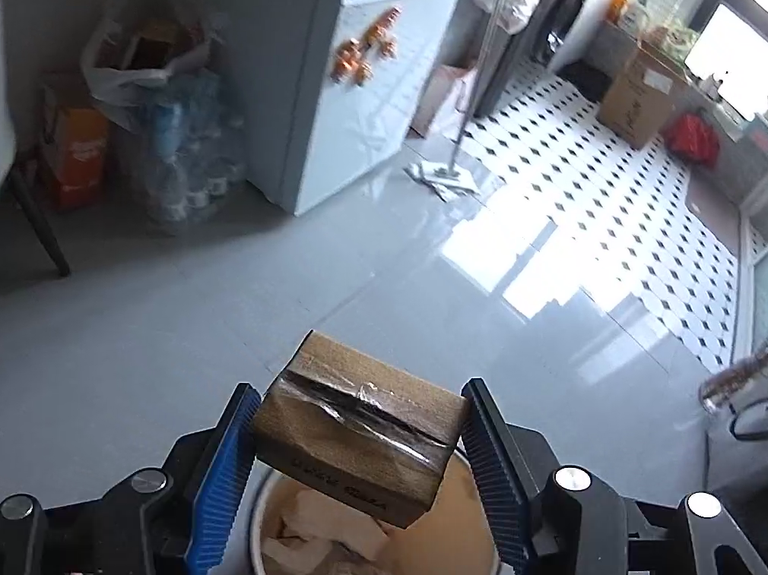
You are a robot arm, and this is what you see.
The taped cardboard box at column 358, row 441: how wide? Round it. The span of the taped cardboard box at column 358, row 441 from edge to edge is 4 centimetres.
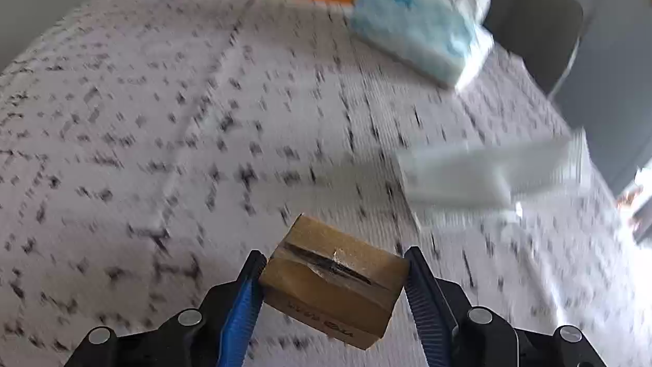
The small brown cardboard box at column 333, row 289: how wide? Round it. The span of the small brown cardboard box at column 333, row 289 from edge to edge is 4 centimetres.
